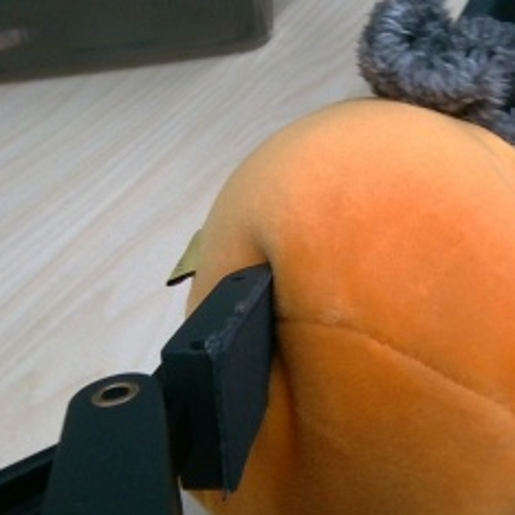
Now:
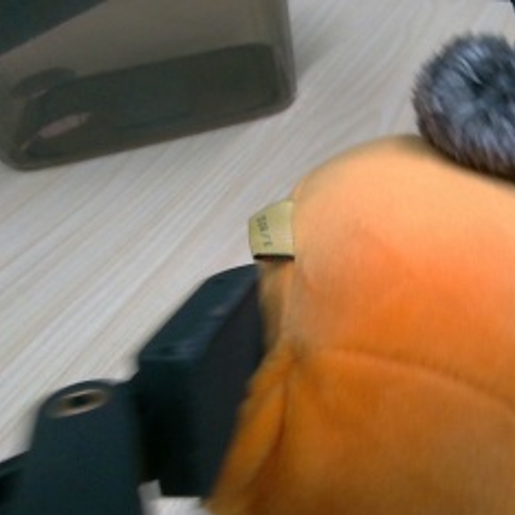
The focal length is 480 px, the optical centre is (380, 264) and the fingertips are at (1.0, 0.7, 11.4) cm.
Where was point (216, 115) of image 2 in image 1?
[184, 45]
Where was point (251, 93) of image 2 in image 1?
[224, 25]
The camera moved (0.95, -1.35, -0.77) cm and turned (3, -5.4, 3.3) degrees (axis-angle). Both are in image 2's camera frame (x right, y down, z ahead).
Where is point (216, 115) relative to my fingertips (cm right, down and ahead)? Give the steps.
Match in image 1: (184, 45)
Lens distortion: small
With the camera's turn undone = (184, 45) rotated by (-3, 5.4, -3.3) degrees = (228, 91)
Disparity in y = 91 - 115 = -24 px
Pixels from centre = 91 - 264 = -173 px
Depth = (focal length * move down - pixels from centre * move ahead) / disparity = (480 * (-1.35) - (-173) * (-0.77)) / (-24) = (-648 - 133.21) / (-24) = -781.21 / (-24) = 32.6 cm
Right of the camera = (x - centre x) * depth / focal length = (216 - 380) * 32.6 / 480 = -11.1 cm
Down from the camera = (y - centre y) * depth / focal length = (115 - 264) * 32.6 / 480 = -10.1 cm
Offset = (right, down, depth) - fingertips = (-11.1, -10.1, 32.6) - (1.0, 0.7, 11.4) = (-12.1, -10.8, 21.2) cm
Would the fingertips close on that exact spot? no
